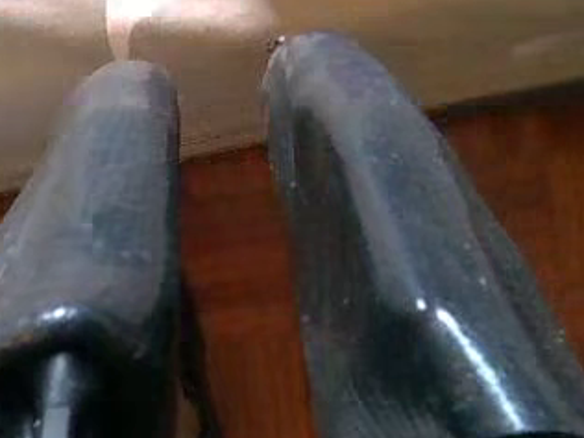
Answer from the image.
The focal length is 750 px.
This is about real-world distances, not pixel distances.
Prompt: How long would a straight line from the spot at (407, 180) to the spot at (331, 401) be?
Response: About 2.4 cm, straight-line.

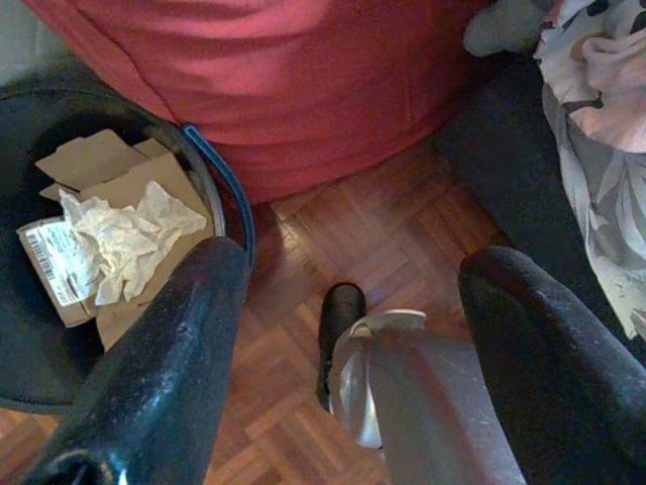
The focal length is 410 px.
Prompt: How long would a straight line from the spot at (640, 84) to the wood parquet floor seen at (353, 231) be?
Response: About 42.0 cm, straight-line.

